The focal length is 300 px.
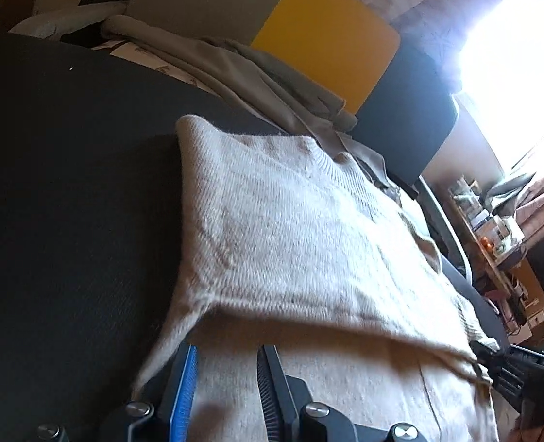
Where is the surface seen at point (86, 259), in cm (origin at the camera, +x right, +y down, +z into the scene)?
(-8.8, 1.6, 12.2)

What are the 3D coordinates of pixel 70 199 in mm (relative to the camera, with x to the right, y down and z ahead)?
(-110, -16, 138)

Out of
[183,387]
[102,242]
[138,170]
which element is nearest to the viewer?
[183,387]

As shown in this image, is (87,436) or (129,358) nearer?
(87,436)

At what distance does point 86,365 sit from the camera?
9.1 cm

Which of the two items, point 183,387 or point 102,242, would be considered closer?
point 183,387

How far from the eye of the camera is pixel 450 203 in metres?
1.25

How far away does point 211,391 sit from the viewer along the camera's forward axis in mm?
111

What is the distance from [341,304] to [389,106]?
880 millimetres

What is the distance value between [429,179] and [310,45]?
90.1 centimetres

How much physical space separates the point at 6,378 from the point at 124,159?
154 mm

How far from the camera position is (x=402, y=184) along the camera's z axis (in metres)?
0.90

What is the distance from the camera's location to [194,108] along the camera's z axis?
289 mm

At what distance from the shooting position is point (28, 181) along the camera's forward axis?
0.13 meters

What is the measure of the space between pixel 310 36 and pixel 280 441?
0.89 m

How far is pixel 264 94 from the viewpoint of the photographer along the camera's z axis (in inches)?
24.40

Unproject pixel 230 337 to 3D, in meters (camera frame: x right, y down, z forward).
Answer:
(-0.019, 0.056, 0.135)

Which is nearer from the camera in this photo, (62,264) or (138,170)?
(62,264)

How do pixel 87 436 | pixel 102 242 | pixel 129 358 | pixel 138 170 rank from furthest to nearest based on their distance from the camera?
1. pixel 138 170
2. pixel 102 242
3. pixel 129 358
4. pixel 87 436

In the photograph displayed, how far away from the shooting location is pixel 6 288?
0.288 feet

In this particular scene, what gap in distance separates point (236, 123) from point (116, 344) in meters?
0.27

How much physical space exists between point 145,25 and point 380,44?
648 millimetres

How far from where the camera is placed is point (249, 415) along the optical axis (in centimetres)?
11.2
